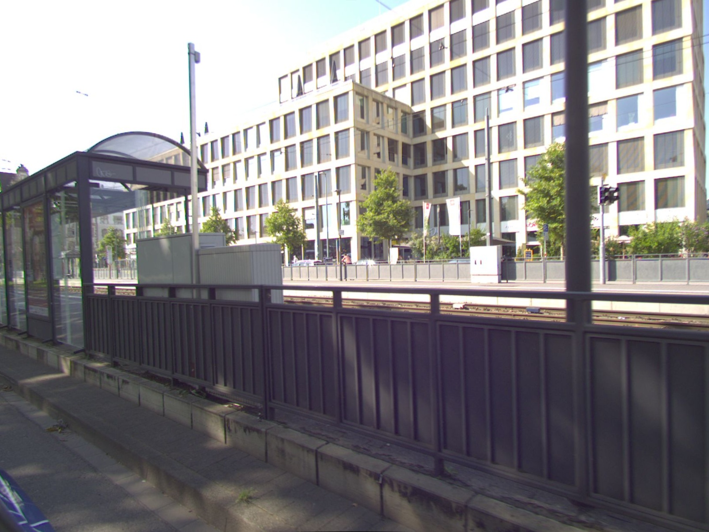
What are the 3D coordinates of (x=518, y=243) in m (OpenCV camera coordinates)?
(17.03, -2.29, 45.96)

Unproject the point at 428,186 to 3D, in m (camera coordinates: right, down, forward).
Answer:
(8.80, -9.09, 52.34)

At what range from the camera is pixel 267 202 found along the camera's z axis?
55.2 meters

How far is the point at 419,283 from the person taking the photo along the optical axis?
7.53ft

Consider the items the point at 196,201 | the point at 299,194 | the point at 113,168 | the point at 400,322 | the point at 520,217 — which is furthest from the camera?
the point at 299,194

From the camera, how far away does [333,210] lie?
157 feet

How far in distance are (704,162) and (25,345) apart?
64449 mm

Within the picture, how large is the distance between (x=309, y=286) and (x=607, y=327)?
7.93 meters

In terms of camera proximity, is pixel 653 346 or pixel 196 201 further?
pixel 653 346

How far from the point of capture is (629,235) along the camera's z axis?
100ft

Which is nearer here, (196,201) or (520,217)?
(196,201)

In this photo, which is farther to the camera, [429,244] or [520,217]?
[520,217]

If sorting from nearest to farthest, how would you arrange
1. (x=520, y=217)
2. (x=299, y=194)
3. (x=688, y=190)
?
(x=688, y=190) → (x=520, y=217) → (x=299, y=194)

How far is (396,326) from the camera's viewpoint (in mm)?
6629

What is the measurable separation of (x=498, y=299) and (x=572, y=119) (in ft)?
38.4

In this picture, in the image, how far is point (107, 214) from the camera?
968cm

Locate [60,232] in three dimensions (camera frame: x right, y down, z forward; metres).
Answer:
(-4.07, -0.46, 6.12)

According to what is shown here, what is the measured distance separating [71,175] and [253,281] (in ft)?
12.8

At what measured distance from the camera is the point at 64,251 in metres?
6.12

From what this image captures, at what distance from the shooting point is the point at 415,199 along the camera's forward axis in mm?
53929

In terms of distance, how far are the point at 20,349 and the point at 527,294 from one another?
11.6 meters

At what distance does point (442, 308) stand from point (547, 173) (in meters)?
17.6

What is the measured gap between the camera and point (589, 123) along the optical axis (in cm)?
185
